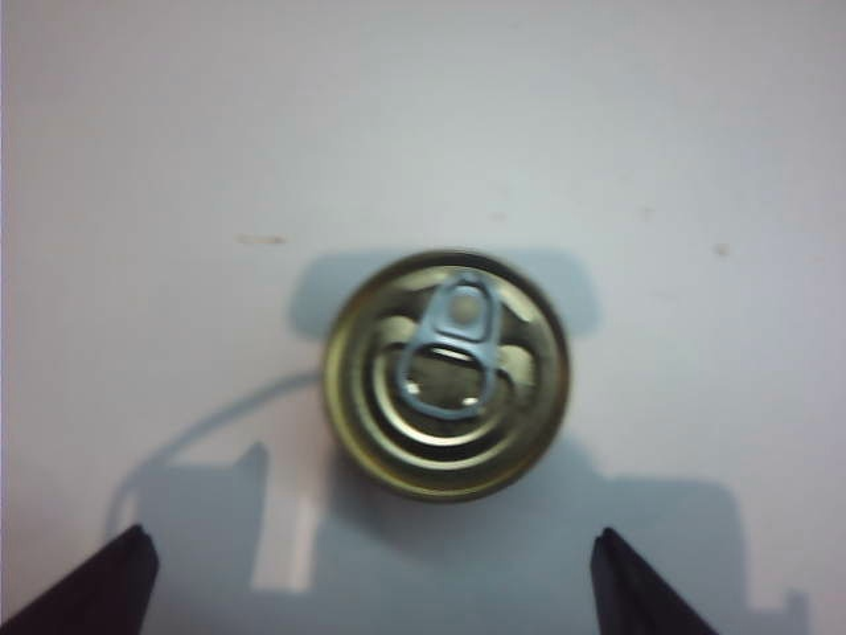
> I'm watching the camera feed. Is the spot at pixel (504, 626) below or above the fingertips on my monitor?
In the photo, the spot at pixel (504, 626) is below the fingertips.
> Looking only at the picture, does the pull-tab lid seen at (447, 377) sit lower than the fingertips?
No.
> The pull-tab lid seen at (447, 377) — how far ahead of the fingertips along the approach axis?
0.042 meters more.
